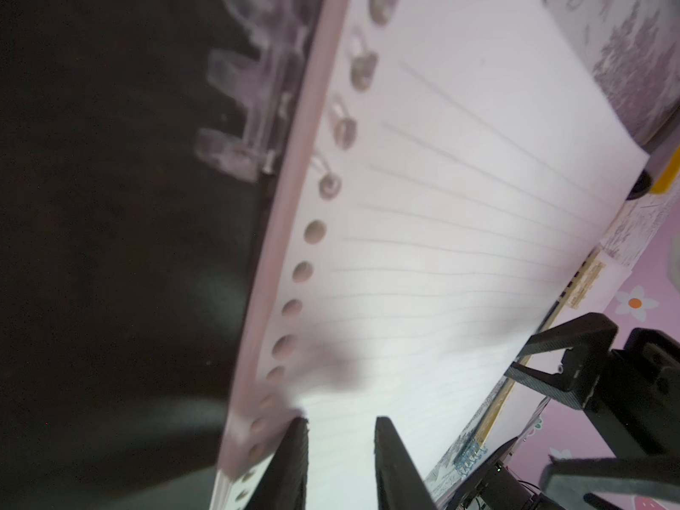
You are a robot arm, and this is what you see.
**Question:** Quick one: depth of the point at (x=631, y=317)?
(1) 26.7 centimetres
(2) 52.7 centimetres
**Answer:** (2) 52.7 centimetres

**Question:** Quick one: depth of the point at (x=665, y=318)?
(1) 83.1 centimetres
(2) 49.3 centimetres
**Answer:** (2) 49.3 centimetres

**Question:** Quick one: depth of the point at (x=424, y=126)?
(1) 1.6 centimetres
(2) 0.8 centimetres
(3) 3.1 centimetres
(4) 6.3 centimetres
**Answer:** (4) 6.3 centimetres

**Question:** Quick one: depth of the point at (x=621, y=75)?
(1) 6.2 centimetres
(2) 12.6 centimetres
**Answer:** (2) 12.6 centimetres

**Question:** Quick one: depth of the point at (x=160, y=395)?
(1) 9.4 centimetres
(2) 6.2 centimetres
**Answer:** (2) 6.2 centimetres

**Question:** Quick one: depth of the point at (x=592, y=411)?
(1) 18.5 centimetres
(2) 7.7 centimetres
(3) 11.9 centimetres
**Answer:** (1) 18.5 centimetres

